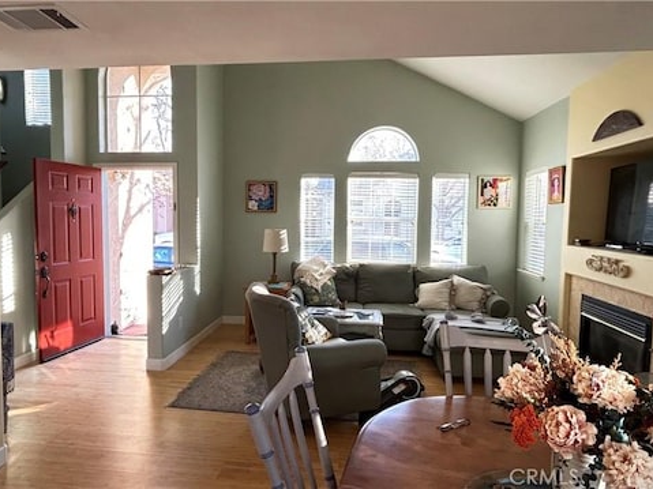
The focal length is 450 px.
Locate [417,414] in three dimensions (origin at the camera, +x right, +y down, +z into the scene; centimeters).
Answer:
(34, 63, 167)

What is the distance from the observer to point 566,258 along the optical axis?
431 centimetres

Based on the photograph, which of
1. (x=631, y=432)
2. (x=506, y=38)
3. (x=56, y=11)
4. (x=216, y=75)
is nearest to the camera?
(x=631, y=432)

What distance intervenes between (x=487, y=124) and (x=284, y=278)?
3246 millimetres

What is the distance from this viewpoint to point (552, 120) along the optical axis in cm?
476

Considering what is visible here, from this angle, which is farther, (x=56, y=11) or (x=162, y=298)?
(x=162, y=298)

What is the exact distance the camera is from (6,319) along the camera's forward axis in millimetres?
4023

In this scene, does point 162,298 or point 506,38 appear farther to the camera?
point 162,298

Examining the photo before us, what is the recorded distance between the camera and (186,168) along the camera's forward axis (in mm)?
5100

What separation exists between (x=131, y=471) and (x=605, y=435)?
2.52m

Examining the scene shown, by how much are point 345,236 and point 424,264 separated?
1.09 meters

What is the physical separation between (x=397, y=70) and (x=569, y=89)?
2.16 meters

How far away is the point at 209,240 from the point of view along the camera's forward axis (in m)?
5.48

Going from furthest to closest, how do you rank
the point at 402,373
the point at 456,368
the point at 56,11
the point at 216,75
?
the point at 216,75, the point at 456,368, the point at 402,373, the point at 56,11

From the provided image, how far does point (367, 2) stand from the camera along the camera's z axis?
1914mm

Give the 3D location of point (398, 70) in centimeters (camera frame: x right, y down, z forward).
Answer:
(91, -222, 574)

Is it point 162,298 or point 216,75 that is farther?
point 216,75

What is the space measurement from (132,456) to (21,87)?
14.9 ft

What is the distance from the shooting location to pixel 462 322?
14.3ft

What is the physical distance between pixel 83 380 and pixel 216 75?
3.84 meters

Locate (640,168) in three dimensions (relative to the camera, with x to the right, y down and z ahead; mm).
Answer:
(2317, -565, 3421)

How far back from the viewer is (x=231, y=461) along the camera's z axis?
2689 millimetres

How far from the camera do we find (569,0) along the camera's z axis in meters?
1.91
